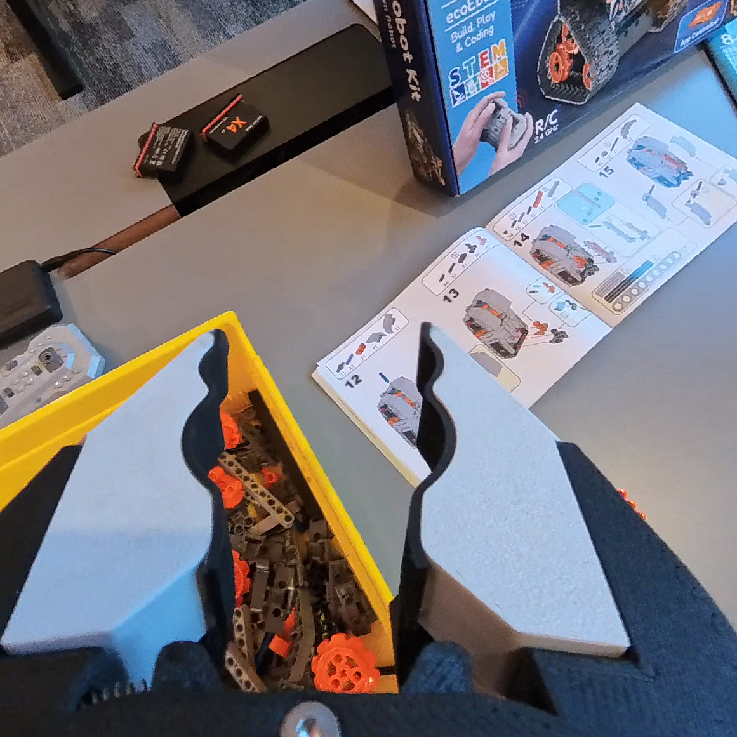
If I'm looking through this camera, how far away is pixel (600,325) (cm)? Format: JSON -> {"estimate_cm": 38.3}
Would pixel (117,607) be farther from the viewpoint than pixel (466,456)? Format: JSON -> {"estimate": false}
What's the camera's distance to pixel (90,475) (cm)? Format: JSON -> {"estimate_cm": 8.2}
Estimate, in the real 3D scene, the distance from pixel (600,325) to pixel (26,190). Report lengths in cm. Format: JSON -> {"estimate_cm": 51.9}
